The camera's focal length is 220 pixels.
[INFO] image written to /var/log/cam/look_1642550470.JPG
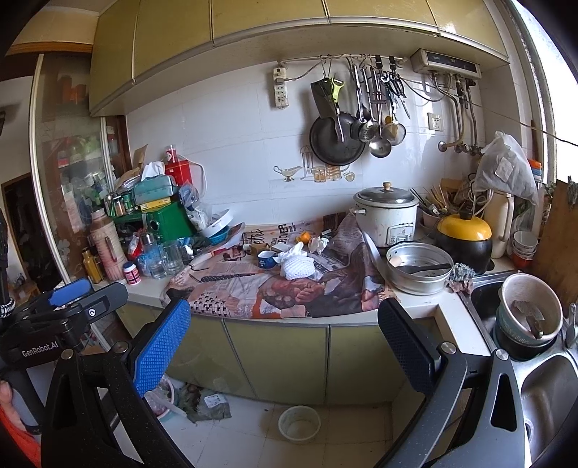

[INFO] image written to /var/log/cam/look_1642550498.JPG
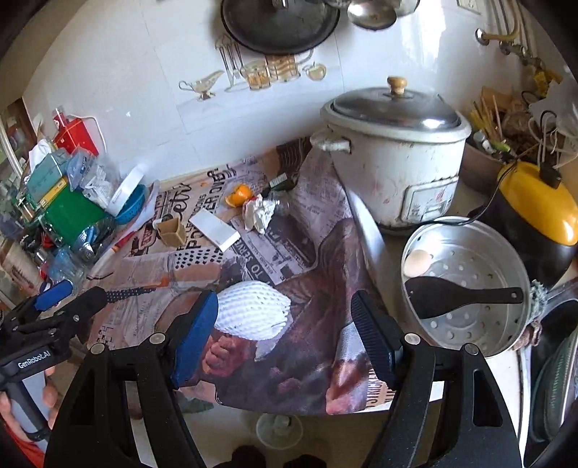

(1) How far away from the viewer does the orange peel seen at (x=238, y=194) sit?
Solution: 19.0in
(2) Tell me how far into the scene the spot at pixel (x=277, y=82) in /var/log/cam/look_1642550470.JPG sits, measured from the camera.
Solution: 30.8in
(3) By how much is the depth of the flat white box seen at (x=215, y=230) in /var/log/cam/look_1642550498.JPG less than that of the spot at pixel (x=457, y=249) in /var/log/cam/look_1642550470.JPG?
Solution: 4.4in
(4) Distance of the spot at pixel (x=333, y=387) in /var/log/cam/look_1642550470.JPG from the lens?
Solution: 29.2in
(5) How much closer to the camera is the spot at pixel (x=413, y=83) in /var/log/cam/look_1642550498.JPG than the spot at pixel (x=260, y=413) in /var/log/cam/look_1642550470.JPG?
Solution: 20.0in
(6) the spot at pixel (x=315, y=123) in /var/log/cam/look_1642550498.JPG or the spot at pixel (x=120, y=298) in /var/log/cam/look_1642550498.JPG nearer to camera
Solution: the spot at pixel (x=120, y=298) in /var/log/cam/look_1642550498.JPG
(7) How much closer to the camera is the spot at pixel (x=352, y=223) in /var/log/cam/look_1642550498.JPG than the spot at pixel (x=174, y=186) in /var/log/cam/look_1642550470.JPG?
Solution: 24.0in
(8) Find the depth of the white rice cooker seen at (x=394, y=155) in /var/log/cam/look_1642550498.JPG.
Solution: 9.4in
